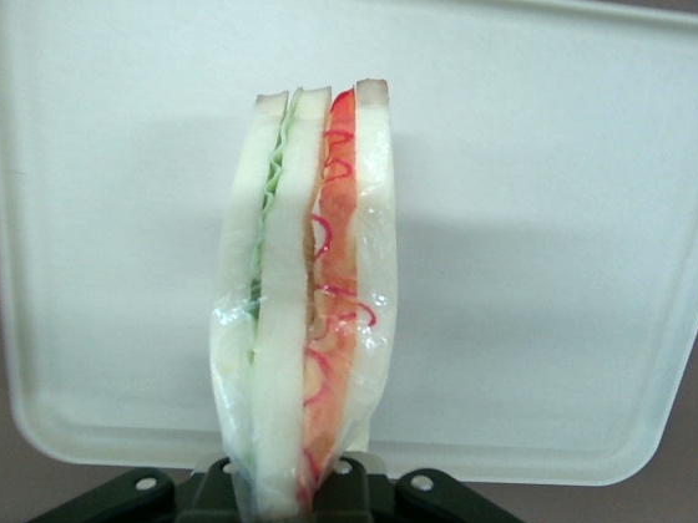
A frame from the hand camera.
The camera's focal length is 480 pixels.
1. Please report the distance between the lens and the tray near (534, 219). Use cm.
Approximately 25.8 centimeters.
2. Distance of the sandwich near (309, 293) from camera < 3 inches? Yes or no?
No
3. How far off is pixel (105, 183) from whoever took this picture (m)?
Pixel (105, 183) sits about 0.238 meters away.
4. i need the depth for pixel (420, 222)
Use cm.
About 25.4 centimeters.
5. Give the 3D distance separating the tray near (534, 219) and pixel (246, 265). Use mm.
I get 186 millimeters.
